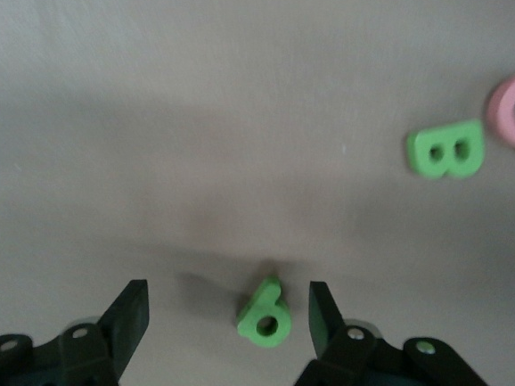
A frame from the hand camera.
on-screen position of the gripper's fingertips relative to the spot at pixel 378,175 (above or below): below
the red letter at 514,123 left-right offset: 12.9 centimeters right
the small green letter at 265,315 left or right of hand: right
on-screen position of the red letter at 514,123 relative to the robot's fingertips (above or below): above
